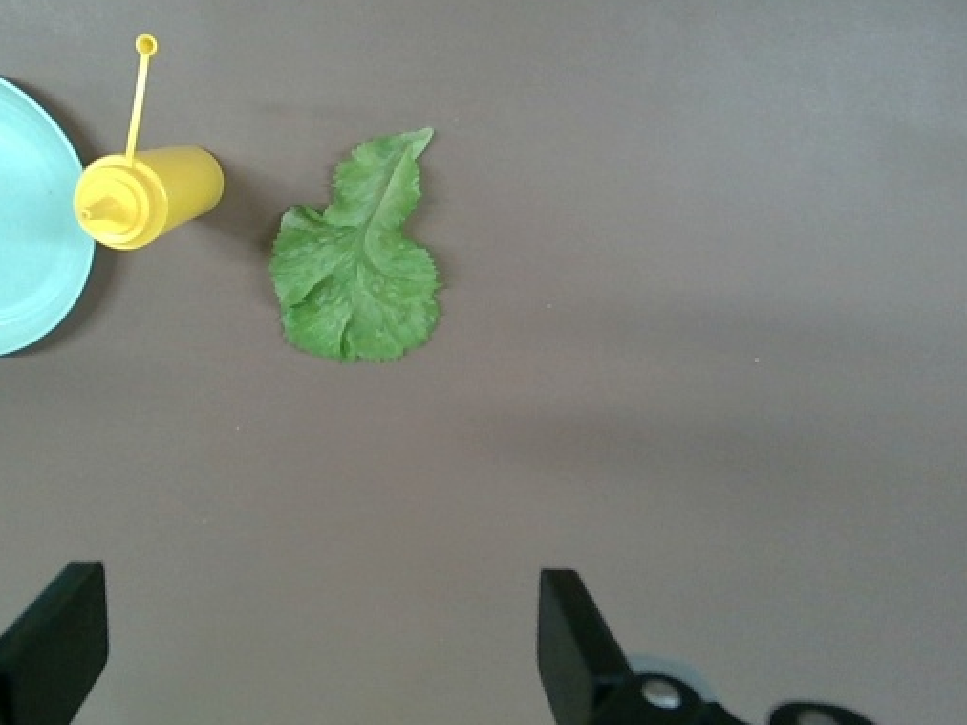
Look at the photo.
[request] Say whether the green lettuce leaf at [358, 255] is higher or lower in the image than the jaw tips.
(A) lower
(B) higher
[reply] (B) higher
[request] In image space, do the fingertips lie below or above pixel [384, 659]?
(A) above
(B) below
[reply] (A) above
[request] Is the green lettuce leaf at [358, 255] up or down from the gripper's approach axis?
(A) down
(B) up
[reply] (B) up
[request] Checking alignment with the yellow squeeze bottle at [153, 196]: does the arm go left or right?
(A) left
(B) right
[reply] (A) left
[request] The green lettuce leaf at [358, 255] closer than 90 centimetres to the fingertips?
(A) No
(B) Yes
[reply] (B) Yes
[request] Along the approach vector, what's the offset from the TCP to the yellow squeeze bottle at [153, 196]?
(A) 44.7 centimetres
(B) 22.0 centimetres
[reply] (B) 22.0 centimetres
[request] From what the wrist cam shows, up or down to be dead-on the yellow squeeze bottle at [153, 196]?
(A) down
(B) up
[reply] (B) up
